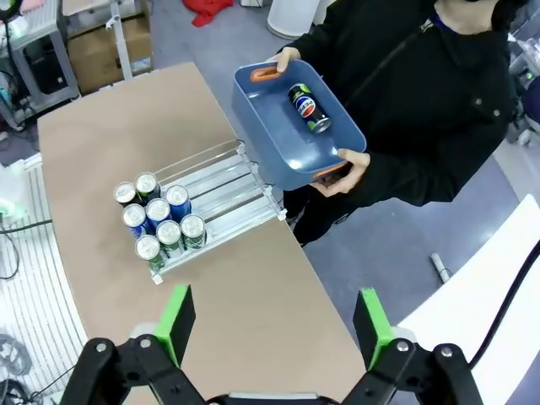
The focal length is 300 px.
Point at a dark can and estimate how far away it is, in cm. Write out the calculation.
Position in the image: (194, 228)
Edges: (182, 233), (205, 230)
Apparent size = √((205 - 182)² + (233 - 230)²) = 23 px
Physical size ≈ 4.8 cm
Distance from the camera = focal length × physical size / apparent size = 300 × 4.8 / 23 = 62.6 cm
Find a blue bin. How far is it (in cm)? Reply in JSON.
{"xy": [297, 156], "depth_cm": 64.9}
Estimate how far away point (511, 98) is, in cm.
43.0
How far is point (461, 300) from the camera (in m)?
0.830
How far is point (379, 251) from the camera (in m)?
1.849
